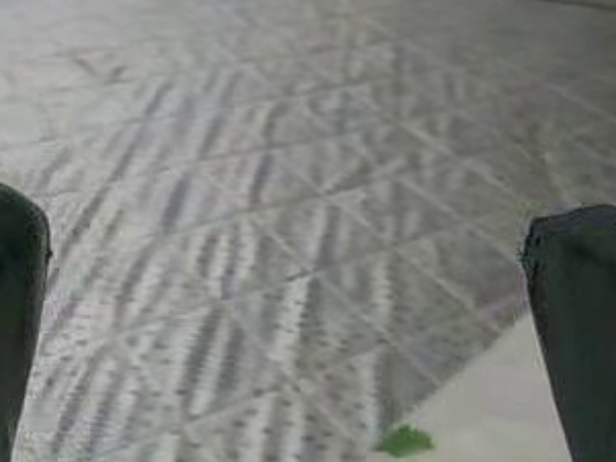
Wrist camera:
(1) Point to the small green scrap, then give the depth in inches. Answer "None" if you can't see it.
Solution: (404, 440), 18.4 inches
